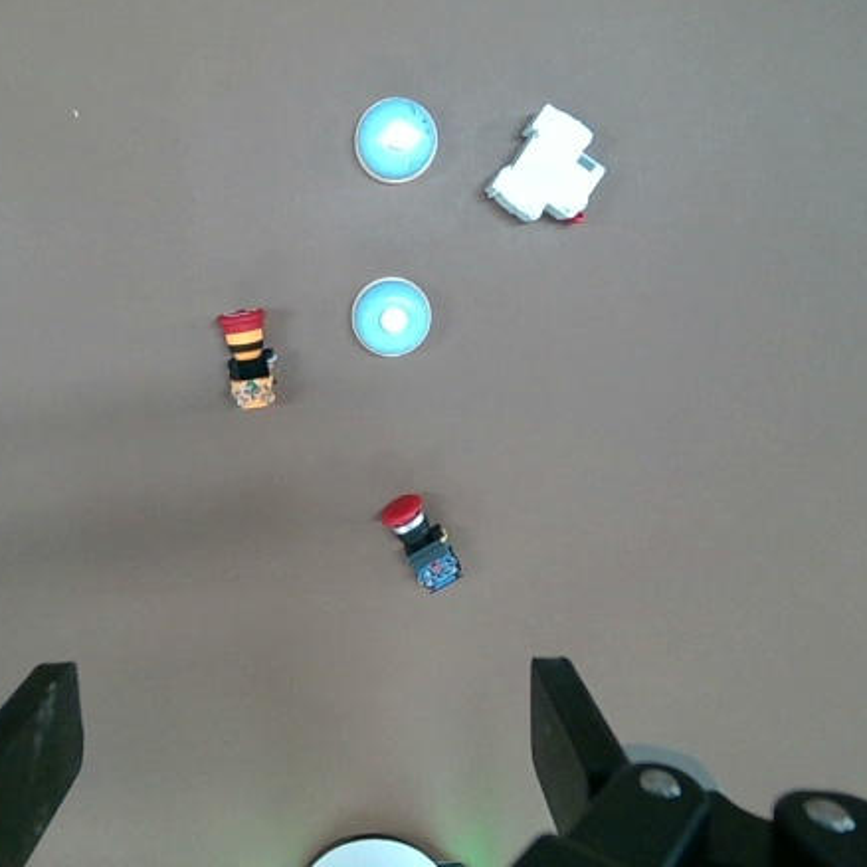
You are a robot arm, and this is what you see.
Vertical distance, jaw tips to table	47.9 cm.
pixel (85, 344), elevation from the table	0.0 cm.
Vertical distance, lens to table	63.0 cm.
